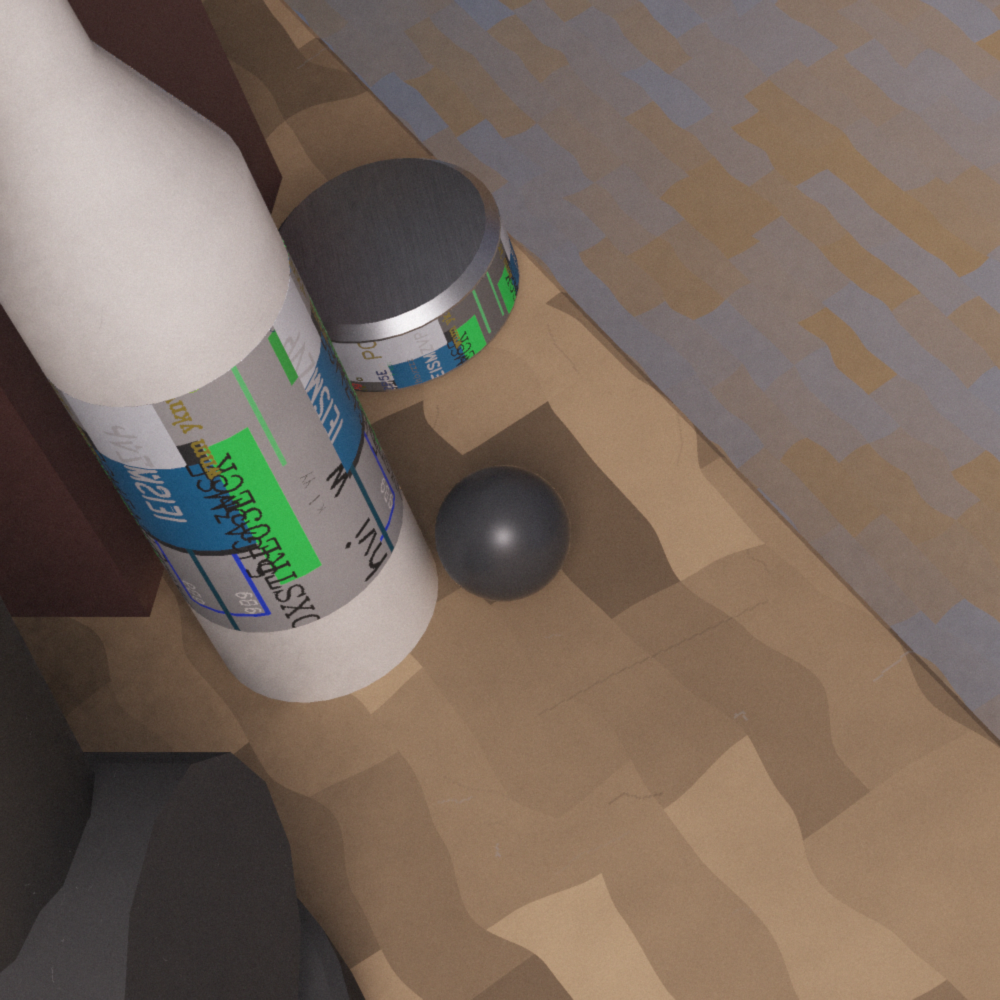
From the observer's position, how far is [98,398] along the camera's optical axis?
0.666m

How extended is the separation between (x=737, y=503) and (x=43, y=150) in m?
0.268

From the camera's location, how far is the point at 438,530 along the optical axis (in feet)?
2.509

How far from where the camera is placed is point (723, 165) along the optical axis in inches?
85.81

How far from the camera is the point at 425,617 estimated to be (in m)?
0.783

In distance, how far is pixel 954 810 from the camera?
69.8cm

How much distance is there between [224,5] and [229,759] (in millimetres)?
467

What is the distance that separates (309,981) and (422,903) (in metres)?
0.057

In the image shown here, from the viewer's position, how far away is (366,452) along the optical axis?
73.2cm

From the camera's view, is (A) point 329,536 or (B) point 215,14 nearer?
(A) point 329,536

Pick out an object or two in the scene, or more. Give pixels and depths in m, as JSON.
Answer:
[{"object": "ball", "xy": [502, 533], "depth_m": 0.751}]

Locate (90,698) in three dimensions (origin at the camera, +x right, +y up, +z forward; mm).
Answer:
(-133, -65, 803)

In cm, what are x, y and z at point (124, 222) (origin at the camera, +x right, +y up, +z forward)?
(-9.5, 7.0, 62.6)

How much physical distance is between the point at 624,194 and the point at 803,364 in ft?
0.892

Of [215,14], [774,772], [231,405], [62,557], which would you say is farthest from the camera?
[215,14]

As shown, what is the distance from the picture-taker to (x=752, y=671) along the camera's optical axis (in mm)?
743

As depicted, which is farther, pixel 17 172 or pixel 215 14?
pixel 215 14

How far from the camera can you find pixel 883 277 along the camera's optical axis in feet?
6.735
